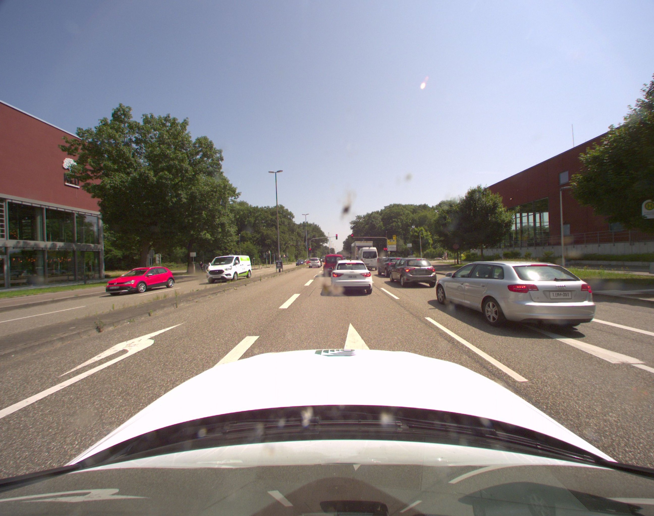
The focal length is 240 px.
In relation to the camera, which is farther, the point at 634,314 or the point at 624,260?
the point at 624,260

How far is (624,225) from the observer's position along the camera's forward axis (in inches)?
442

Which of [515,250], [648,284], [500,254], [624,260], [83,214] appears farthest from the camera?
[500,254]

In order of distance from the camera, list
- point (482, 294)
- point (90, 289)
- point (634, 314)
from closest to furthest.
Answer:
1. point (482, 294)
2. point (634, 314)
3. point (90, 289)

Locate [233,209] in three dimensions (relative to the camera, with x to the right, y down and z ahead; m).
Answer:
(-17.18, -8.23, 42.99)

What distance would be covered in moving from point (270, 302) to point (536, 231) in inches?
1459

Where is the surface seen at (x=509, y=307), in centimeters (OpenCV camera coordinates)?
(358, 101, 492)

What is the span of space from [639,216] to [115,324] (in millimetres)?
17952

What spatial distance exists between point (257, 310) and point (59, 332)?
12.9ft

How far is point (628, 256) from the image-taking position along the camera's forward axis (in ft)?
63.8

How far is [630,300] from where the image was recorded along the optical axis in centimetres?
780

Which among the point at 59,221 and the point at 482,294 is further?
the point at 59,221

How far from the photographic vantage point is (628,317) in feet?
19.5

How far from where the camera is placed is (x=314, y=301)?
8582mm

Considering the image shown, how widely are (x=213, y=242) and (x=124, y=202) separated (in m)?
19.5

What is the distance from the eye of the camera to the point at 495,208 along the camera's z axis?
23.9 metres

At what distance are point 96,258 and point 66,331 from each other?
29337 mm

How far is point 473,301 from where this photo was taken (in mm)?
6146

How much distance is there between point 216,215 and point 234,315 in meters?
23.5

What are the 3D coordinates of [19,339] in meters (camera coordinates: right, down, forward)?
(-5.50, 1.44, 4.31)

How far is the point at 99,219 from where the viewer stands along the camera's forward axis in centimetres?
2627

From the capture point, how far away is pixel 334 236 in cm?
5448

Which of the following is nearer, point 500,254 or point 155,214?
point 155,214
